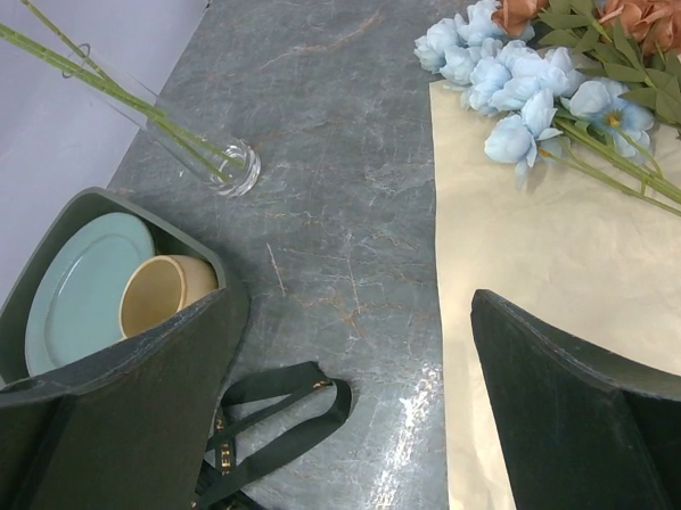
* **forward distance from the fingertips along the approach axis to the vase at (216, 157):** 12.5 inches.
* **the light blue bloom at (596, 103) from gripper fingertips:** 11.3 inches.
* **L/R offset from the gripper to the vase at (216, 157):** 6.1 inches to the left.
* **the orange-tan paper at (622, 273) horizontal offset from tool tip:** 7.8 inches to the right.
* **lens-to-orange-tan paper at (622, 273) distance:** 12.8 inches.
